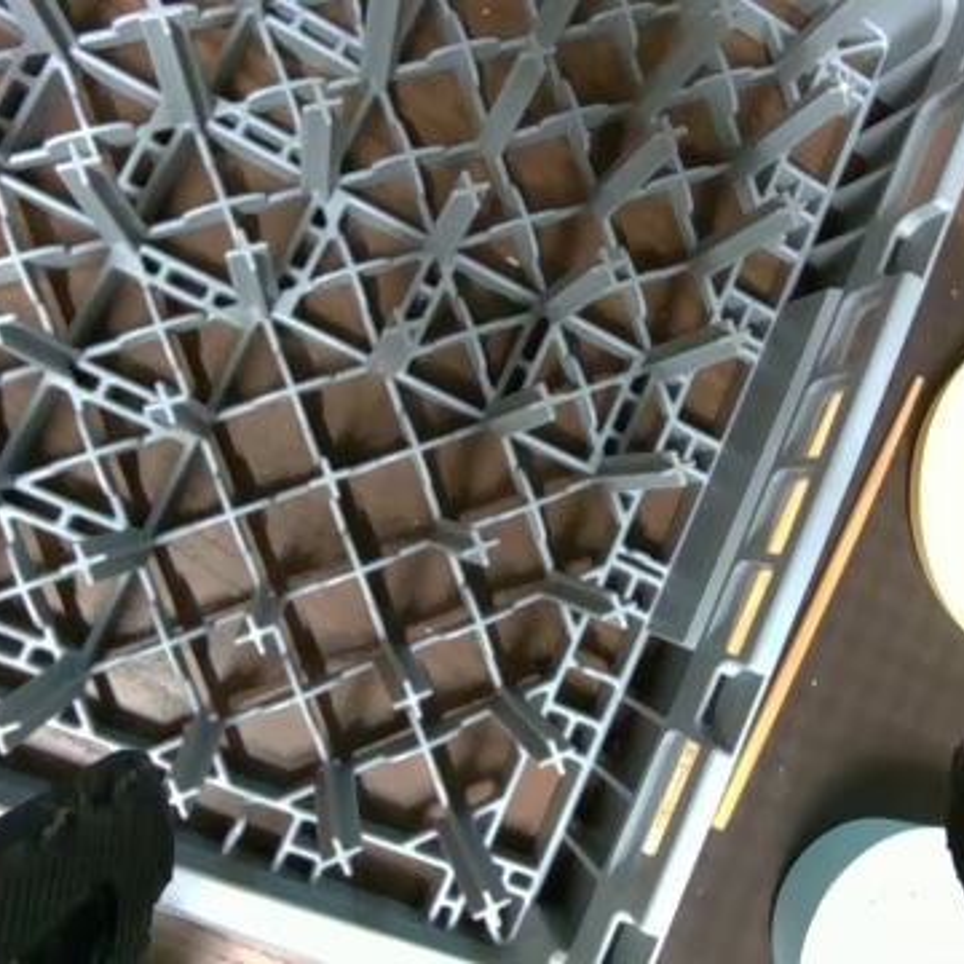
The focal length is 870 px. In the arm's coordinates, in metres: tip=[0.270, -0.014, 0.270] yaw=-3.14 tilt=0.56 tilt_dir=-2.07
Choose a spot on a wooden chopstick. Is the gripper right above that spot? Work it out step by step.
Wooden chopstick: pixel (903, 416)
Going straight down, the gripper lands at: (353, 583)
Gap right in the picture ≈ 0.265 m
Gap up in the picture ≈ 0.080 m
Picture right, in the arm's axes = (cos(yaw), sin(yaw)) = (cos(-3.14), sin(-3.14)) = (-1.000, -0.002)
Picture up, in the arm's axes = (-sin(yaw), cos(yaw)) = (0.002, -1.000)
Move = gap right × picture right + gap up × picture up = 0.265 × (-1.000, -0.002) + 0.080 × (0.002, -1.000) = (-0.265, -0.081) m
New position = tip + move = (0.270, -0.014) + (-0.265, -0.081) = (0.005, -0.095) m
Distance to move = √((-0.265)² + (-0.081)²) = 0.277 m
Lined up (within 0.02 m)? 0.277 ≥ 0.02, so no
